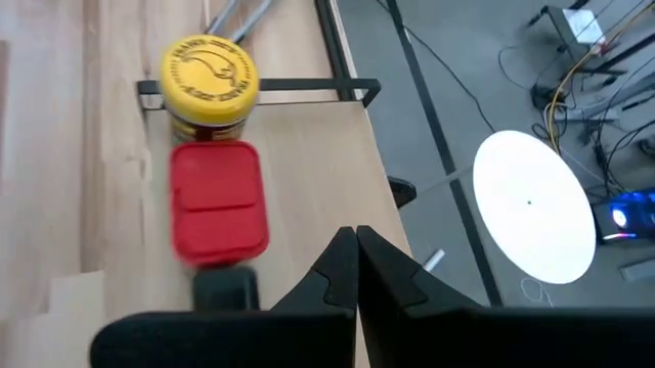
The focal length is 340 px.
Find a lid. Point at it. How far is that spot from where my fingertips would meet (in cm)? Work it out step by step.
Where the fingertips would meet: at (358, 242), depth ≈ 10.9 cm
Lid: at (210, 78), depth ≈ 16.6 cm
Ahead = object depth − fingertip depth = 16.6 − 10.9 = 5.7 cm
Right of the fingertips ≈ -6.8 cm
Down from the fingertips ≈ -7.2 cm
Total distance = √(ahead² + right² + down²) = √(5.7² + (-6.8)² + (-7.2)²) = 11.4 cm
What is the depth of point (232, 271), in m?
0.164
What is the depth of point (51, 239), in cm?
33.2
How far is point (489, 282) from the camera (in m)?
1.549
